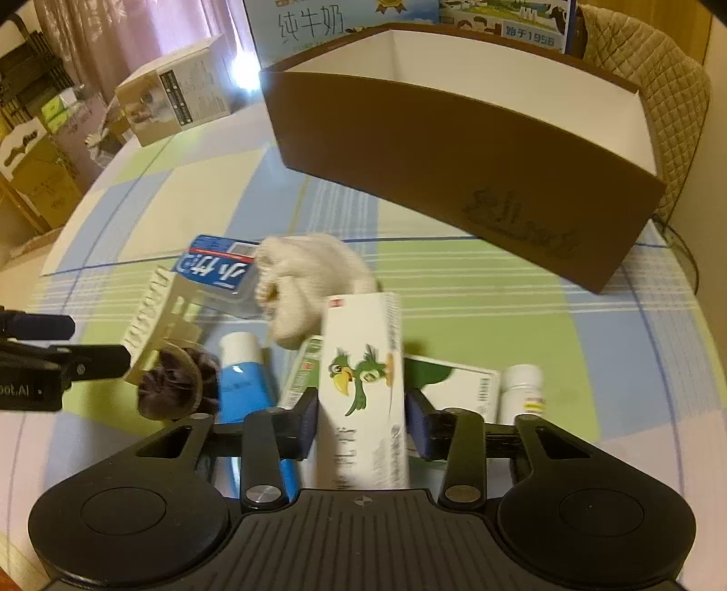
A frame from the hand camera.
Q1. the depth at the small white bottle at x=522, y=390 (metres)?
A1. 0.172 metres.

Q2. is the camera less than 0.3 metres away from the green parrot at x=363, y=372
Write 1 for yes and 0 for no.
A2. 1

